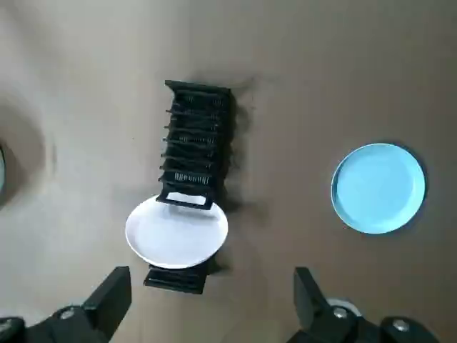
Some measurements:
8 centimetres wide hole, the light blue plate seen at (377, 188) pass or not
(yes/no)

No.

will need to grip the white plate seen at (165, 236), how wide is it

Around 17.8 centimetres across.

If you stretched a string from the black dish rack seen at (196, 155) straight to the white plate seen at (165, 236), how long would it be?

~16.3 centimetres

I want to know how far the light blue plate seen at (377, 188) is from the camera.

56.3 centimetres.

